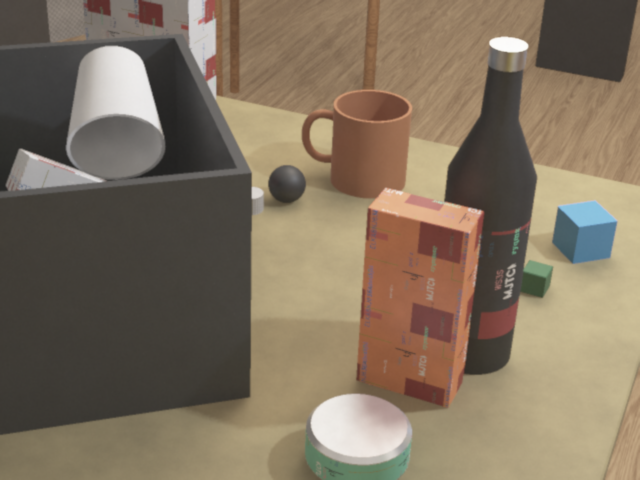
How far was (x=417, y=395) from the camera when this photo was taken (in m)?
1.00

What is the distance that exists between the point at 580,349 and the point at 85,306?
465 millimetres

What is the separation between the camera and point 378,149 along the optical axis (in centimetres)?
128.0

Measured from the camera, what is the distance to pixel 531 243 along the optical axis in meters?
1.24

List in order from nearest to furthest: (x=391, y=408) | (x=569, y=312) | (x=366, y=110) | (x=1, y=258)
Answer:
(x=1, y=258) → (x=391, y=408) → (x=569, y=312) → (x=366, y=110)

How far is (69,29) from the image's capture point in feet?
11.80

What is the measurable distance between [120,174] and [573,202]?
0.55 meters

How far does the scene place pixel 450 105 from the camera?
10.747 feet

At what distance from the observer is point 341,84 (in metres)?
3.38

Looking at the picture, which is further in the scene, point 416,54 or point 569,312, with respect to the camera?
point 416,54

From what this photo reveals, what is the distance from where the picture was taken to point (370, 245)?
948 mm

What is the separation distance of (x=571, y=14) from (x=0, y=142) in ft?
8.52

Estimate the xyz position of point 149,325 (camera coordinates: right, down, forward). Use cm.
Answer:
(-13.8, 6.9, 93.0)

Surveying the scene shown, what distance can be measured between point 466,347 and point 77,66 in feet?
1.50

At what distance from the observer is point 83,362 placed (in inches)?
36.63

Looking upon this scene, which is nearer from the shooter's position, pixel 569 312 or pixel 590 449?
pixel 590 449

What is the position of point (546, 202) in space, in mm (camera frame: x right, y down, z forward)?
(260, -43, 1320)
